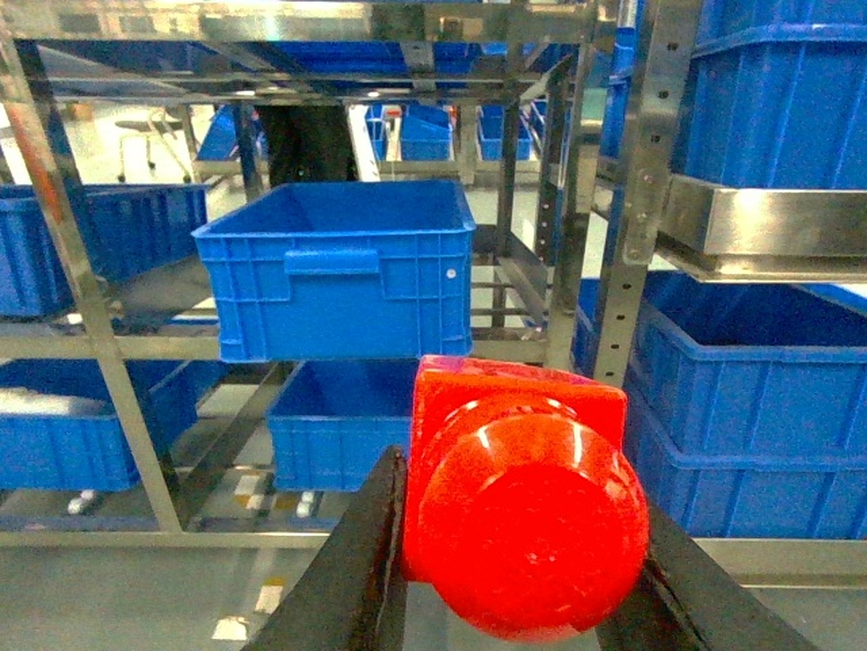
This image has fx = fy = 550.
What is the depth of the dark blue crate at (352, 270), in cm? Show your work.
True size ≈ 30.5 cm
Opposite edges: (210, 274), (469, 267)
Apparent size = √((469 − 210)² + (274 − 267)²) = 259 px
Distance from the camera = focal length × true size / apparent size = 550 × 30.5 / 259 = 64.8 cm
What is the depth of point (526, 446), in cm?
6.7
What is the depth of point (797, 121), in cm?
56.0
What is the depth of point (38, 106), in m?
0.657
